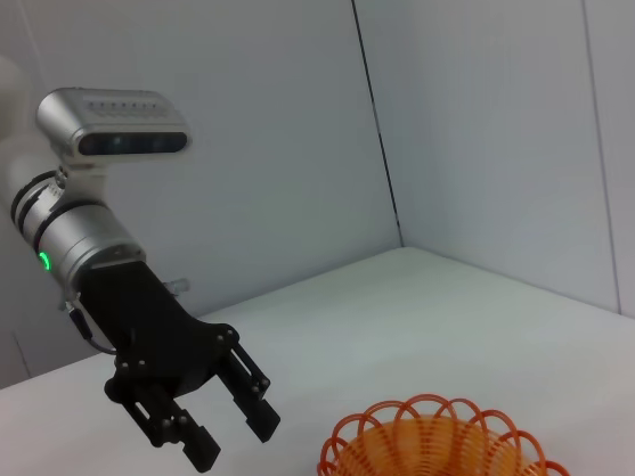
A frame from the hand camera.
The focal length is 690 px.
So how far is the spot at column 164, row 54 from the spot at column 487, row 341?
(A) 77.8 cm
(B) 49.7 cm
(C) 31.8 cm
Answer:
B
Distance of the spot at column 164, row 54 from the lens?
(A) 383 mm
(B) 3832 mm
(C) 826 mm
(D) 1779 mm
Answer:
C
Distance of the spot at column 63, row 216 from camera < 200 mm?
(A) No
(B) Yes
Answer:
A
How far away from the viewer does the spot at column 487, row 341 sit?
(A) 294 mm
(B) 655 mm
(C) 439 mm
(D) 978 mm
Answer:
B
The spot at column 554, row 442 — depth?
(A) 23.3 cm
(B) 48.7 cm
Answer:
B
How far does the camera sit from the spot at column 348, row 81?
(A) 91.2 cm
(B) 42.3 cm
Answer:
A
